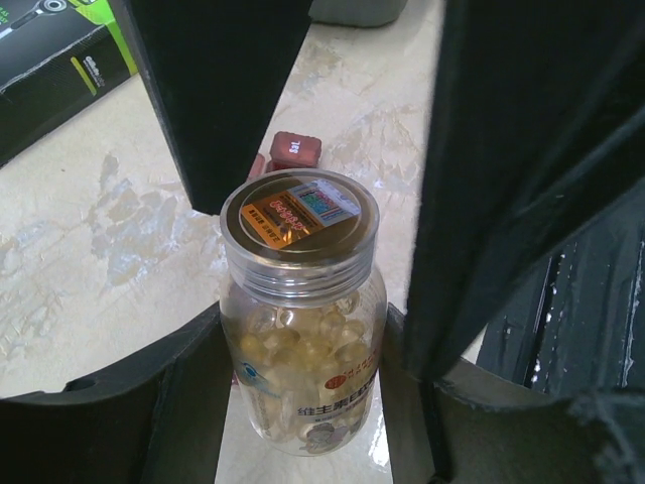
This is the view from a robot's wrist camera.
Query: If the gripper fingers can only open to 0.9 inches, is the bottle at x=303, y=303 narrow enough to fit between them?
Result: No
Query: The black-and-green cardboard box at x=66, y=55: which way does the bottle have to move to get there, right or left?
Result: Left
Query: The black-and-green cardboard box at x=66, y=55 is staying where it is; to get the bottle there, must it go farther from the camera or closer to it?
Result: Farther
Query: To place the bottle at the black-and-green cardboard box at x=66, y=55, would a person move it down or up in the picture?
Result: Up
